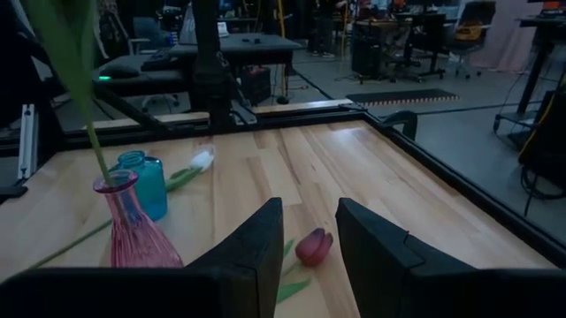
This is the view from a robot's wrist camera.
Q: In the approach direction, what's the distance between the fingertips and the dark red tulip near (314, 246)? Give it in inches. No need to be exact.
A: About 7 inches
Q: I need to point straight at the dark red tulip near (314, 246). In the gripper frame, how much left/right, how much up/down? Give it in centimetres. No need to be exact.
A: Right 2 centimetres and down 15 centimetres
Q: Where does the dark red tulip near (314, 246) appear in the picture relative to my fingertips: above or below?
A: Below
